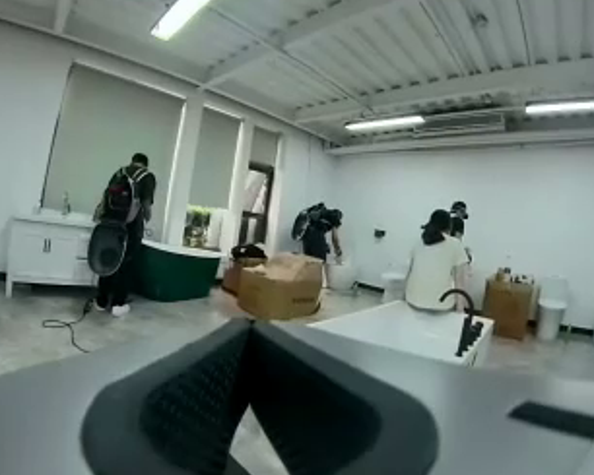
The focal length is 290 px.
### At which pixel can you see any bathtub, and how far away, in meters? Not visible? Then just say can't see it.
(396, 324), 1.94 m

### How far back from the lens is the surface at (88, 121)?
2.57 m

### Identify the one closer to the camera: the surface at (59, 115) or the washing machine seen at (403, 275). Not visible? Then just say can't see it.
can't see it

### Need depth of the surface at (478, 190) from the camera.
4.06 m

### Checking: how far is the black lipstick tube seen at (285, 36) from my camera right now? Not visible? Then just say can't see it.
can't see it

